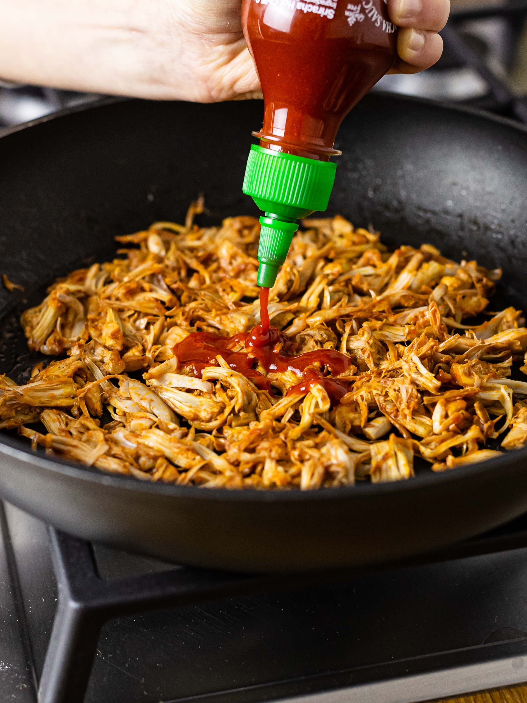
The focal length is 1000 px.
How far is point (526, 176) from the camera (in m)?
0.569
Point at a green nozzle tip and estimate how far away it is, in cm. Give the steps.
Location: (272, 248)
Endpoints: (263, 287), (280, 220)
Size in the image = √((280 - 263)² + (287 - 220)²) = 69 px
Actual size ≈ 3.0 cm
Depth = focal length × actual size / size in the image = 1000 × 3.0 / 69 = 43.5 cm
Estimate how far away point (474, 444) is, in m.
0.432
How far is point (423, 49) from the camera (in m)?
0.427
